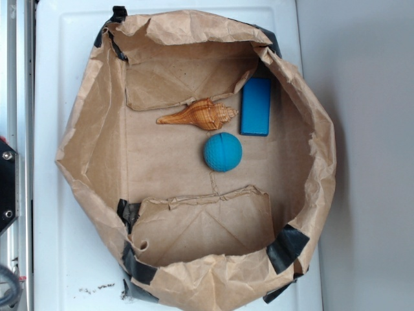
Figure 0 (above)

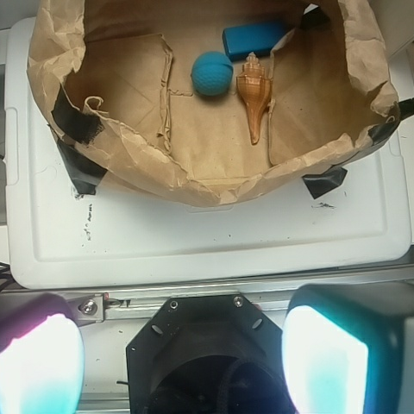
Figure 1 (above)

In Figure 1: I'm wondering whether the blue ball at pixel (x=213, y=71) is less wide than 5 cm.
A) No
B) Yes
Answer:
B) Yes
